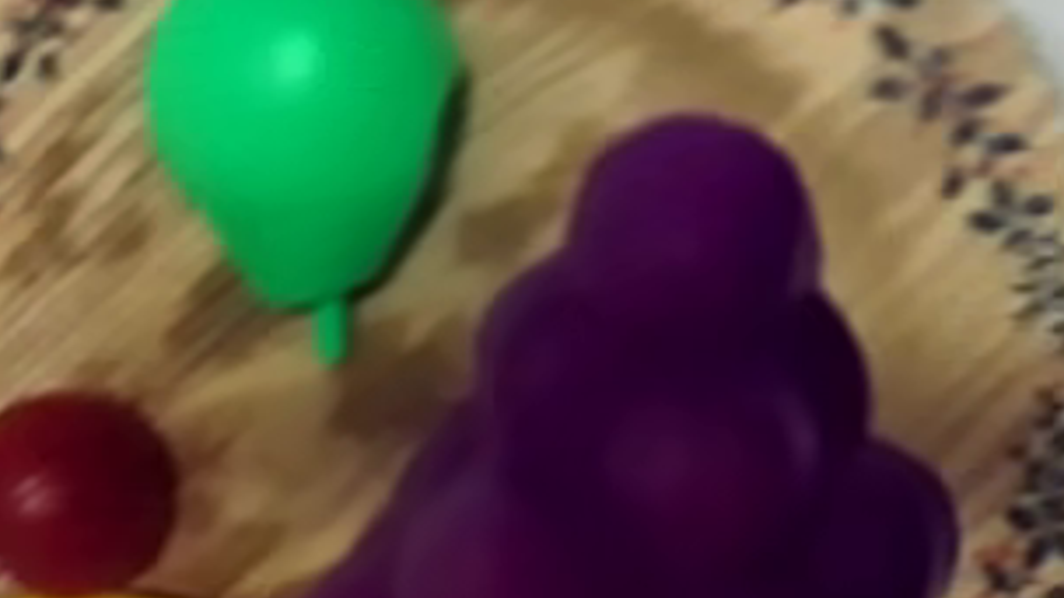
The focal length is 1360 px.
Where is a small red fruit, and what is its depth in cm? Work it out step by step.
Position in the image: (71, 487)
Endpoints: (48, 393), (98, 593)
Span in the image = √((98 − 48)² + (593 − 393)²) = 206 px
Actual span ≈ 4.9 cm
Depth = focal length × actual span / span in the image = 1360 × 4.9 / 206 = 32.3 cm
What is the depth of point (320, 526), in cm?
33.0
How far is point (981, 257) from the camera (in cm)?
28.2
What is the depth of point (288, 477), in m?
0.330
